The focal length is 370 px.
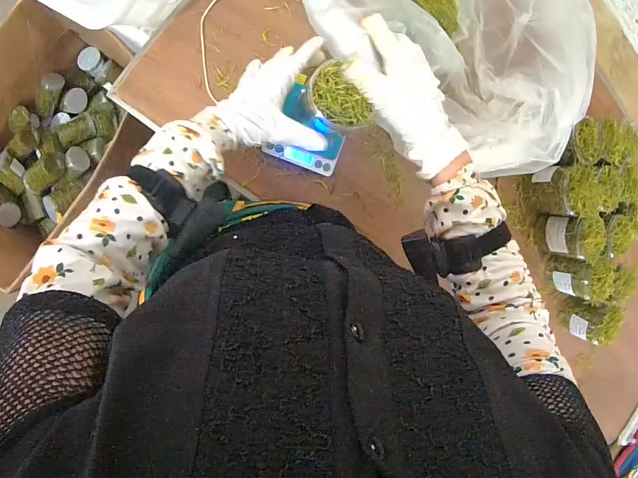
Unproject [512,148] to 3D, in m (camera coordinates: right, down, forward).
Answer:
(0.279, -0.126, 0.473)

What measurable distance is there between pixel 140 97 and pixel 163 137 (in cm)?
17.7

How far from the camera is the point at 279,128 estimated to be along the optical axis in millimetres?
382

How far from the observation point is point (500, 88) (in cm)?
46.9

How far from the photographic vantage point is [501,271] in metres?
0.33

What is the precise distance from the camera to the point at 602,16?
1.643 feet

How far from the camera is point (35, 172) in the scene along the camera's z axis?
31.95 inches

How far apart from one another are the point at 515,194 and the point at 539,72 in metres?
0.24

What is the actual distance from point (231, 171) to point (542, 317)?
427 mm

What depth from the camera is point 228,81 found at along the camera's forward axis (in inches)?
18.93

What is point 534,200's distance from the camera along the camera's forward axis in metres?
0.59

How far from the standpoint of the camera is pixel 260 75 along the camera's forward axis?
0.40 meters

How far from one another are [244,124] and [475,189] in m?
0.24

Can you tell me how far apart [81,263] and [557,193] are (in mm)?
647

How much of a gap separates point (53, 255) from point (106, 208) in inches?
2.58

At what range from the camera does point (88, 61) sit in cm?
94.0

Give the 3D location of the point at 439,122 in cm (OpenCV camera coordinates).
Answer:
(12.0, -11.4, 34.1)

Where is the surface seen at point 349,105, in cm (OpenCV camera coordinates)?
(3.4, -14.2, 38.1)
